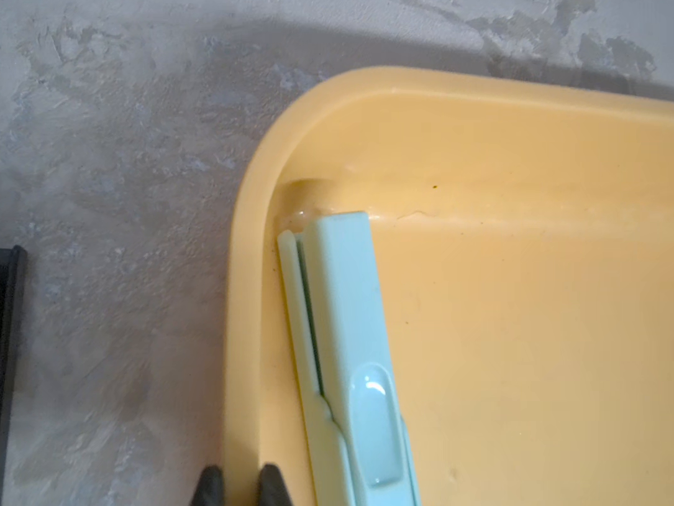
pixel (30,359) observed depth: 126 millimetres
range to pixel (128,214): 147 millimetres
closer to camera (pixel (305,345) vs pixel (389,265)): Pixel (305,345)
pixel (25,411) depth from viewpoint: 123 millimetres
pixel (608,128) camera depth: 163 millimetres
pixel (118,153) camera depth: 148 millimetres
